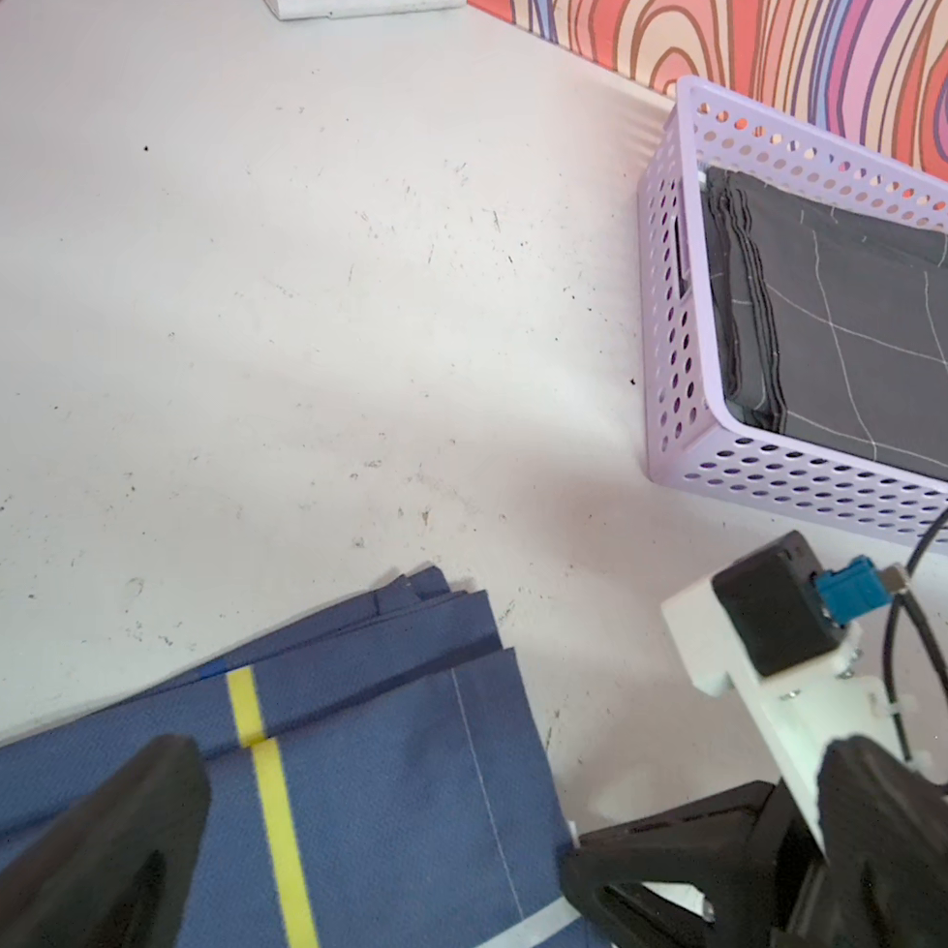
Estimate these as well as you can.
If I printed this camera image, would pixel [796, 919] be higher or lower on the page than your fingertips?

lower

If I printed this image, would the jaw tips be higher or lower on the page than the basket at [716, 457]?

lower

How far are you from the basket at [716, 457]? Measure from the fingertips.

26.1 cm

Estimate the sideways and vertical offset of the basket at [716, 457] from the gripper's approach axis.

right: 10.7 cm, down: 8.4 cm

